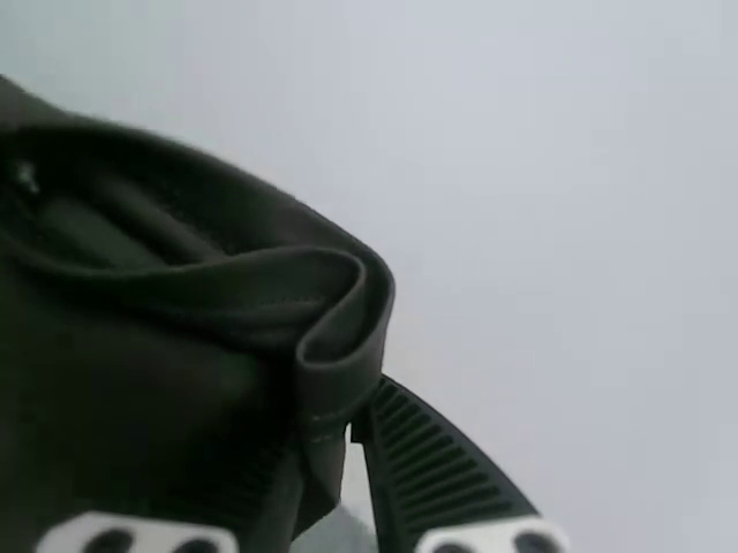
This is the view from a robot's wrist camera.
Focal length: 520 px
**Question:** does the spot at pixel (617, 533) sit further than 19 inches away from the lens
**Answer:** No.

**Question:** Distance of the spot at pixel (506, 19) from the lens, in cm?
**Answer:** 24.1 centimeters.

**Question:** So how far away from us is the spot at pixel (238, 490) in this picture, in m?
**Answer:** 0.086 meters.

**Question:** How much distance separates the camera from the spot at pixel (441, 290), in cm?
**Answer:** 26.3 centimeters.

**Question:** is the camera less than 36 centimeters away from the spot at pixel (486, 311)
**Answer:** Yes.

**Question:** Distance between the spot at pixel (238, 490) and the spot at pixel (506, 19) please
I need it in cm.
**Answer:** 23.3 centimeters.

